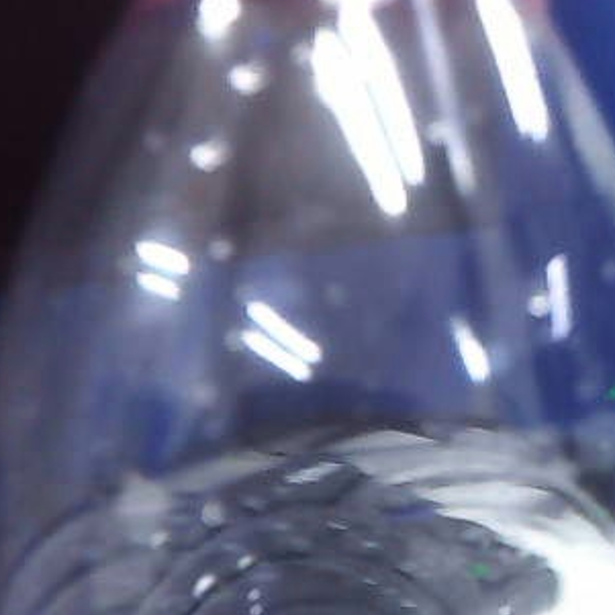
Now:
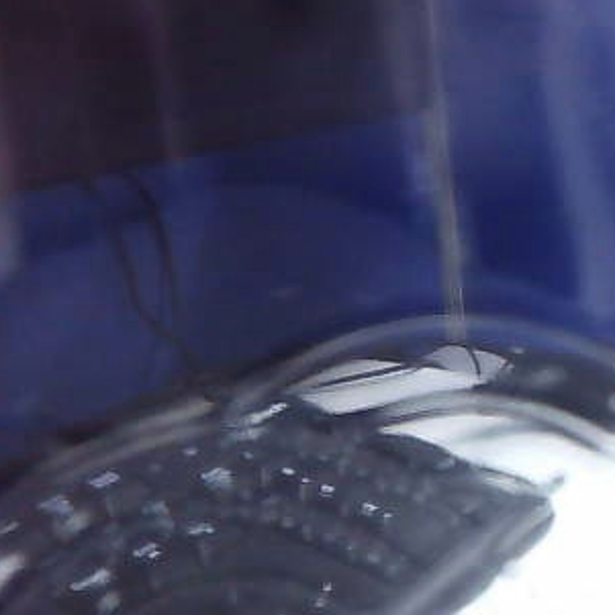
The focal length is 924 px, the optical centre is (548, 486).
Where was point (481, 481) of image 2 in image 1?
[514, 554]
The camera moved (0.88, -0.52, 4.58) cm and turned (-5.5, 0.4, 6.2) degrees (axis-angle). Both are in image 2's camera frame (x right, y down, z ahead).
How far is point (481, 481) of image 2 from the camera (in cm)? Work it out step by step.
In image 1: (514, 554)
Lens distortion: small
With the camera's turn undone = (514, 554) rotated by (5.5, -0.4, -6.2) degrees = (510, 469)
Shift in x = 510 - 481 = 29 px
Pixels from centre = 510 - 548 = -38 px
Depth = (focal length · move right - pixels from centre · move ahead) / shift = (924 · 0.88 - (-38) · 4.58) / 29 = (813.12 - (-174.04)) / 29 = 987.16 / 29 = 34.0 cm
